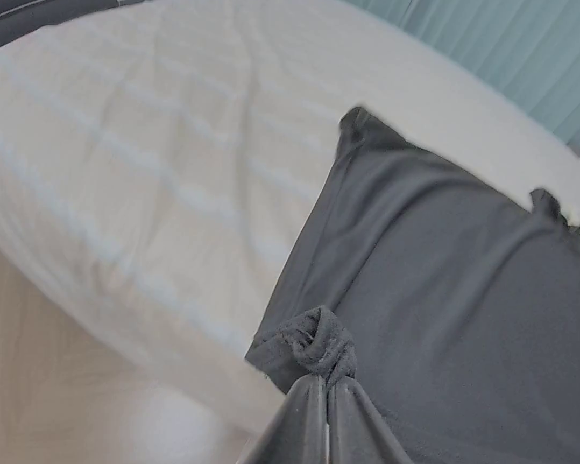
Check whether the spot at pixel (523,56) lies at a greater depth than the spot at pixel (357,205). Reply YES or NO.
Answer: YES
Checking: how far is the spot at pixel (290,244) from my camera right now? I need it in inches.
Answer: 8.8 in
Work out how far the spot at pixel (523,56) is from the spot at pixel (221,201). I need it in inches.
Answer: 71.0 in
